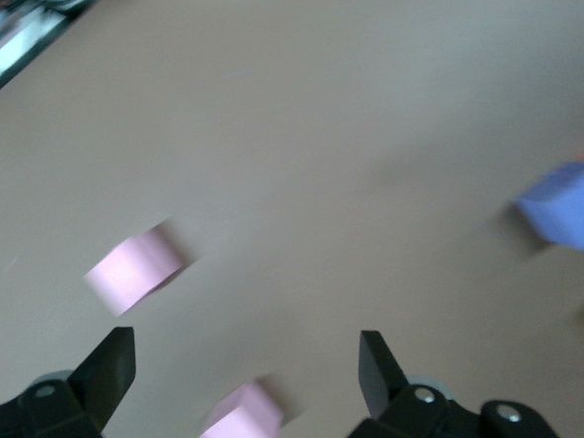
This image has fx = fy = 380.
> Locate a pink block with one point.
(244, 413)
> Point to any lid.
This photo doesn't show any lid.
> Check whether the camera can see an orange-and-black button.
No
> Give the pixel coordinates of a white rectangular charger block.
I can't spot any white rectangular charger block.
